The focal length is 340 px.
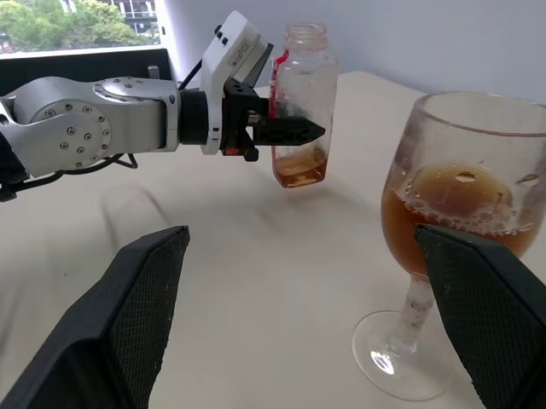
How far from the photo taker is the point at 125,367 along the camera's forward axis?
0.061m

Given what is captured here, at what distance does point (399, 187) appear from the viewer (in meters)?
0.166

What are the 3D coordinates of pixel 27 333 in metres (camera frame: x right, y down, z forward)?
(-0.179, 0.096, 0.247)

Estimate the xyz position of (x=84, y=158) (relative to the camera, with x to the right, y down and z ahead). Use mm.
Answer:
(-149, -37, 271)

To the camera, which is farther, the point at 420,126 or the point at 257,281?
the point at 257,281

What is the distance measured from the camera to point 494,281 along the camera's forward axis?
68 millimetres

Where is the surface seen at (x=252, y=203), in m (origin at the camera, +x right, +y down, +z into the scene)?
(-0.019, -0.002, 0.383)

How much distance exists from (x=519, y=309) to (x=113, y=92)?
0.297 m

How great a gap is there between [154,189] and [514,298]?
39.2cm

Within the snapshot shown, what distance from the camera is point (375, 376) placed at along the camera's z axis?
219 millimetres

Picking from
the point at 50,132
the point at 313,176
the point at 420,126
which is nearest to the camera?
the point at 420,126

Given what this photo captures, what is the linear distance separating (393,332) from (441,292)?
0.175m

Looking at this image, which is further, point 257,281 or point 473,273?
point 257,281

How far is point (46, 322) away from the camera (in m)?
0.254

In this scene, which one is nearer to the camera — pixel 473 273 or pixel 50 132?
pixel 473 273

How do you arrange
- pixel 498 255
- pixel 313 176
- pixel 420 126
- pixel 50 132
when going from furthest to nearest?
pixel 313 176 → pixel 50 132 → pixel 420 126 → pixel 498 255

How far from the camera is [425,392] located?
21.0 cm

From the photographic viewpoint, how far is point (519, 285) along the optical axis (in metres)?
0.065

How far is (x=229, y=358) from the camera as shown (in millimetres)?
229

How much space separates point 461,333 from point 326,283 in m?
0.208

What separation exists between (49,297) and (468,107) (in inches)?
12.73

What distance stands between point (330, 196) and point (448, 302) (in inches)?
12.24

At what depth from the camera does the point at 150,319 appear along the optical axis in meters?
0.073
